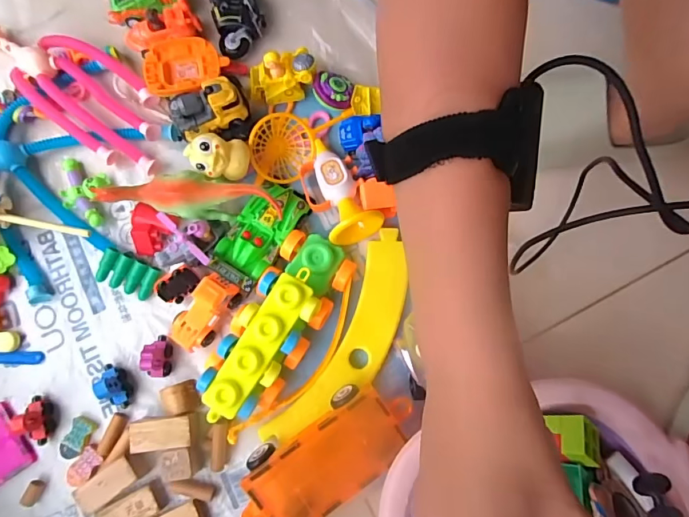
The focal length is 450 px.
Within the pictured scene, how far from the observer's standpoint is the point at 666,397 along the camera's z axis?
478 millimetres

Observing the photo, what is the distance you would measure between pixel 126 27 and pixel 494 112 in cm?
54.5

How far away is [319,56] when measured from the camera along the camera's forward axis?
0.56 m

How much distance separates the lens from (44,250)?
51.9cm

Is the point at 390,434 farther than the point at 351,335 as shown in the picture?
No

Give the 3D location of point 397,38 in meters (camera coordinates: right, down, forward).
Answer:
(0.024, -0.099, 0.204)

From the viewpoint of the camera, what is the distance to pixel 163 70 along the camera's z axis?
53.7 cm

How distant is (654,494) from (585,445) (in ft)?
0.19

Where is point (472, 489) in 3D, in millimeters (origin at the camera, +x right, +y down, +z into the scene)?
(55, 99, 193)

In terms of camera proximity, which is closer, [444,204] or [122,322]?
[444,204]

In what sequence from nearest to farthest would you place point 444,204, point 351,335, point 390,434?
point 444,204
point 390,434
point 351,335

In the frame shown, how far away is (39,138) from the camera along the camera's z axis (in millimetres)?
543

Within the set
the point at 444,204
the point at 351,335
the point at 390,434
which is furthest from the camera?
the point at 351,335

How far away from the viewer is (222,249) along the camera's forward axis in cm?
49.1

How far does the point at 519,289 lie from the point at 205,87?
41.4 cm

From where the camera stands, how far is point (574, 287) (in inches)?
20.44

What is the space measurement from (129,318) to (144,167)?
174mm

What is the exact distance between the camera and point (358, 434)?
42.7 cm

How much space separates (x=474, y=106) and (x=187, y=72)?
1.499ft

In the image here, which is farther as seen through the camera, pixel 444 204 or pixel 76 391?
pixel 76 391

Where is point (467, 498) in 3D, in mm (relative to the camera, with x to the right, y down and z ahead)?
(53, 102, 192)

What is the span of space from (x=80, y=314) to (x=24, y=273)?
7.9 cm

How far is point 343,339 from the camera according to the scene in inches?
18.96
